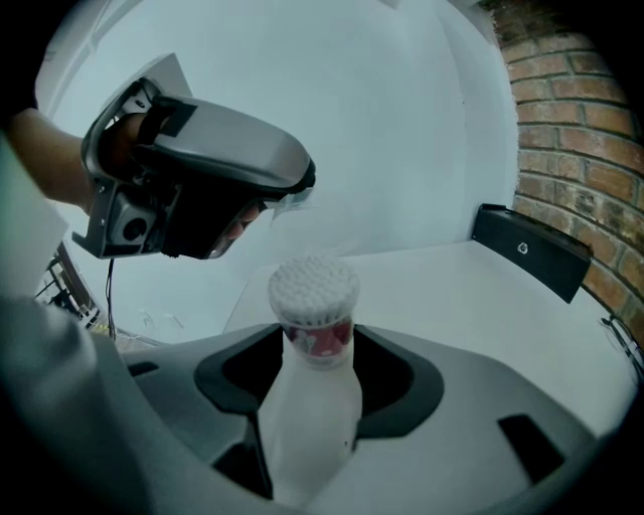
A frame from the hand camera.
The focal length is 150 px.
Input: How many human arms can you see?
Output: One
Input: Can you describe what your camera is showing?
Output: A round tub of cotton swabs sits between the dark-tipped jaws of a gripper over a white surface, with a hand holding a grey and black device at the left and a brick wall at the right.
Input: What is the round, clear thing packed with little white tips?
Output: A container of cotton swabs
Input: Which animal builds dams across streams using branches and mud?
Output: The beaver
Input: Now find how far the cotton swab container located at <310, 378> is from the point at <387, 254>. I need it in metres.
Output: Approx. 0.215 m
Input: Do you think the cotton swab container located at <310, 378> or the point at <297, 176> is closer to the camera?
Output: The point at <297, 176>
